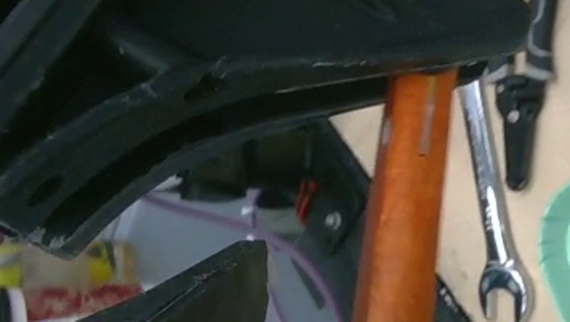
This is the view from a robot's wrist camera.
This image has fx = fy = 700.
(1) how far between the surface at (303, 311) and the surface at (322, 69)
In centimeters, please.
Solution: 53.3 cm
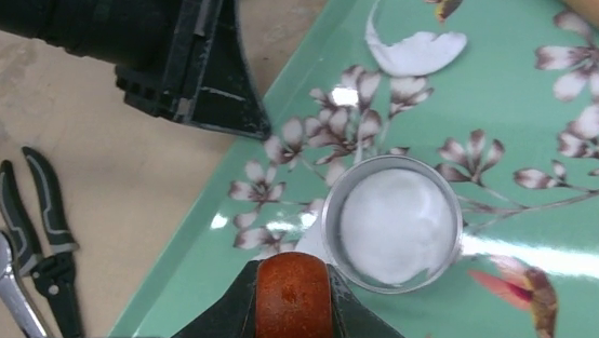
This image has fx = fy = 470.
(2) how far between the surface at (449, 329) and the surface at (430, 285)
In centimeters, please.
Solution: 2.9 cm
